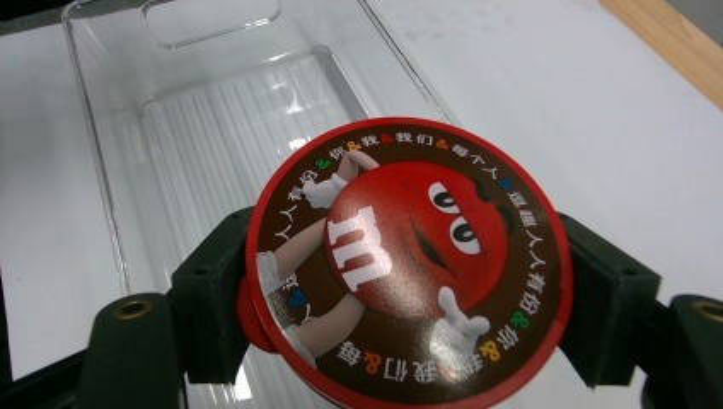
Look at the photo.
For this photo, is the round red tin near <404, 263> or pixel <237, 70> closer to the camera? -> round red tin near <404, 263>
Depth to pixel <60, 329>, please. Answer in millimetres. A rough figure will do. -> 201
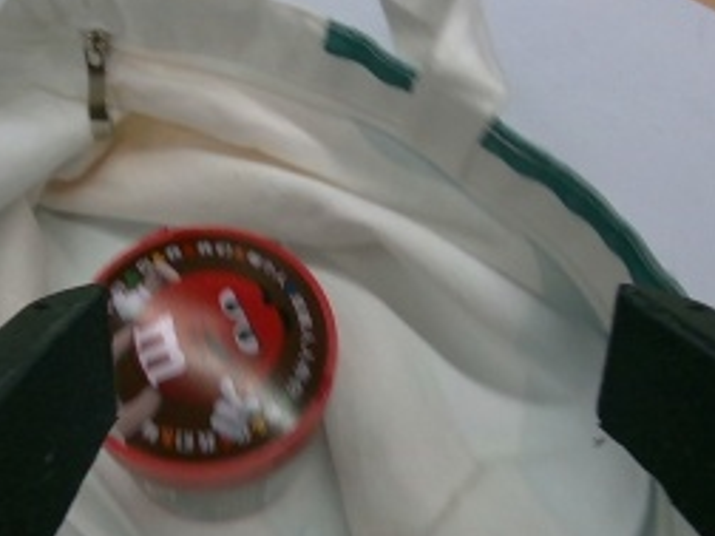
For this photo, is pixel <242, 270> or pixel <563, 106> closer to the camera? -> pixel <242, 270>
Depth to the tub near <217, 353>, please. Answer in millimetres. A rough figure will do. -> 140
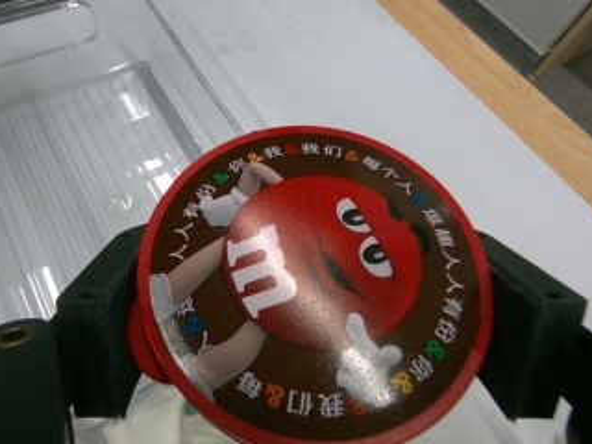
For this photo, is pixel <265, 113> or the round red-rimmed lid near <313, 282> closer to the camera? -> round red-rimmed lid near <313, 282>
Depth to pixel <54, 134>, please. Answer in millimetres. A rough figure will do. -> 298
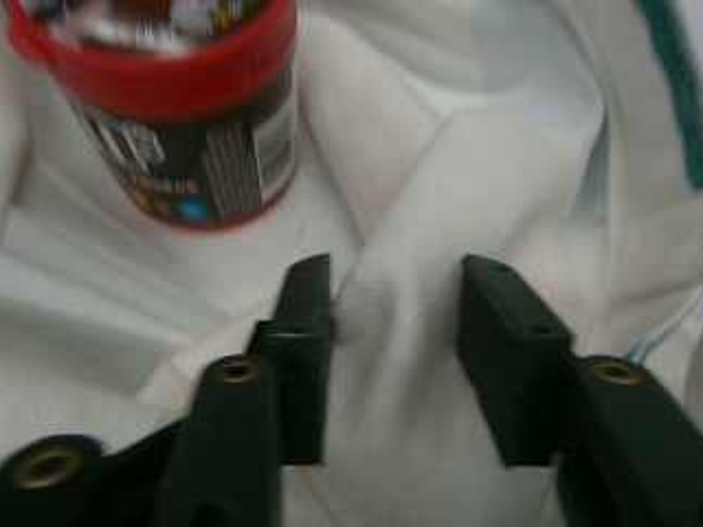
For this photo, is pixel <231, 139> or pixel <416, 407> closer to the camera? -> pixel <416, 407>
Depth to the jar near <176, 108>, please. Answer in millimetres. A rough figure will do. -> 108
